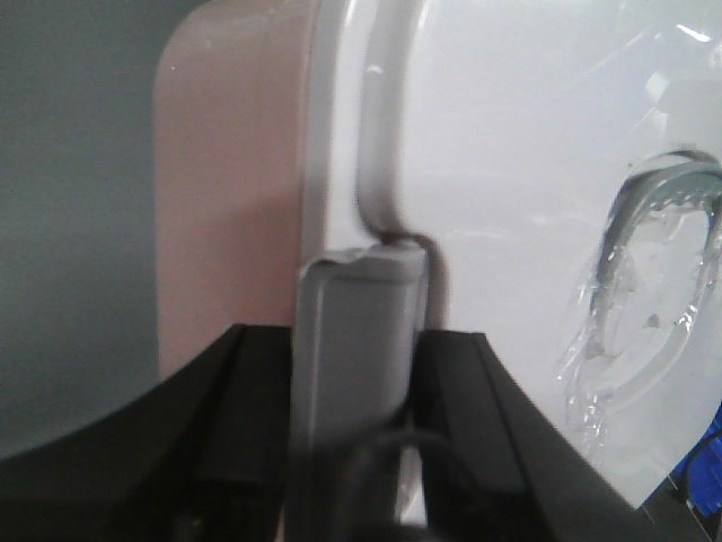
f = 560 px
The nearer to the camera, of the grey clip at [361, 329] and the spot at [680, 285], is the grey clip at [361, 329].
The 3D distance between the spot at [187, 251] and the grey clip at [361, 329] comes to 58 mm.
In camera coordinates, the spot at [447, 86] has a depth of 100 mm.
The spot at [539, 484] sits 67 mm from the camera.
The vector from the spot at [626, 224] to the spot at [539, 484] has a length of 114 mm.
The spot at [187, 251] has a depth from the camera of 131 mm.
